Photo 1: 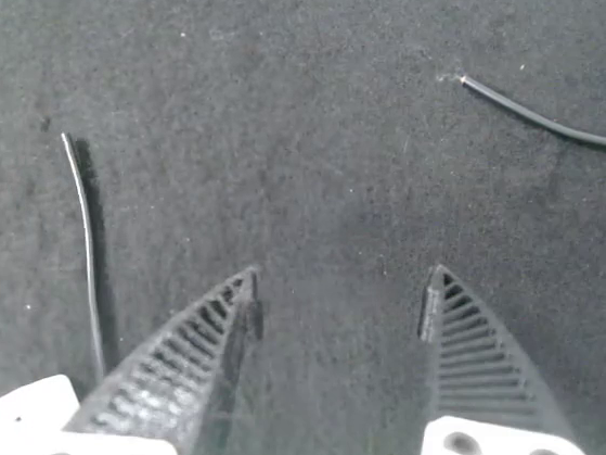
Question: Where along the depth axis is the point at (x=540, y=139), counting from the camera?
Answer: 6.2 in

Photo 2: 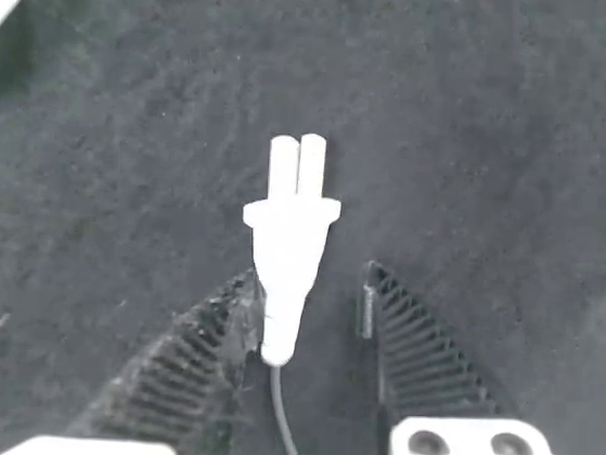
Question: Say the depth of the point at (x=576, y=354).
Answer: 6.0 in

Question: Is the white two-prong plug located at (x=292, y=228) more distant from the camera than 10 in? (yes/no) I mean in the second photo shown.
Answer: no

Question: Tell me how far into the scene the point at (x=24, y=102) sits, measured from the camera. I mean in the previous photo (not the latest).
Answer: 7.8 in

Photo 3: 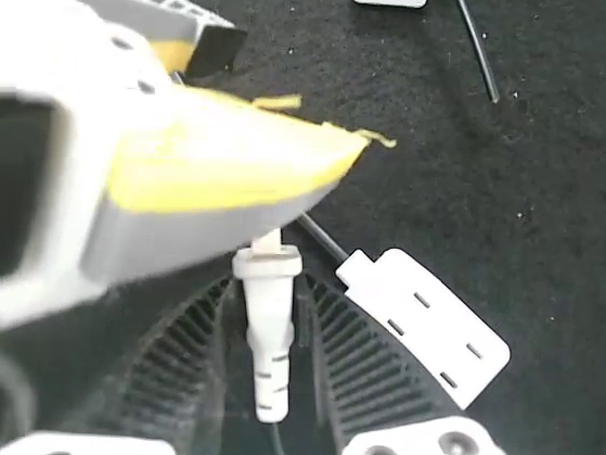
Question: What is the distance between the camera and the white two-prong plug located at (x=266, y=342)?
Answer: 4.7 in

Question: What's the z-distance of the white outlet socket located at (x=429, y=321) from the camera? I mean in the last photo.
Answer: 6.0 in

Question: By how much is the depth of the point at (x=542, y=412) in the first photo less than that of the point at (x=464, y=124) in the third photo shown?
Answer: 3.8 in

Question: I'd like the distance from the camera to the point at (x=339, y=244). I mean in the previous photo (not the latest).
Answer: 5.0 in

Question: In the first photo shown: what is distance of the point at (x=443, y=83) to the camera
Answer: 6.5 in

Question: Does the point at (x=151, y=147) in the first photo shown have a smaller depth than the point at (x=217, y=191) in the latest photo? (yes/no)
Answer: no

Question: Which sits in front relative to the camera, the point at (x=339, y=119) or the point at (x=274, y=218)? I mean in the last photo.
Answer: the point at (x=274, y=218)

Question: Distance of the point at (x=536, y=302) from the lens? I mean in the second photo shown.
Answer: 5.7 in

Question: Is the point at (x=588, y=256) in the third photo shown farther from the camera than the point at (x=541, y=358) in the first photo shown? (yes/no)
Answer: yes

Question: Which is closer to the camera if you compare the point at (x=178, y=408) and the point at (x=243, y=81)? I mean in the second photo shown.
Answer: the point at (x=178, y=408)

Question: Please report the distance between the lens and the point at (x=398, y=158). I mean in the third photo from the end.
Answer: 6.5 in

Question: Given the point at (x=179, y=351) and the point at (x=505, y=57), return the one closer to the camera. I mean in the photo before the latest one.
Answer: the point at (x=179, y=351)

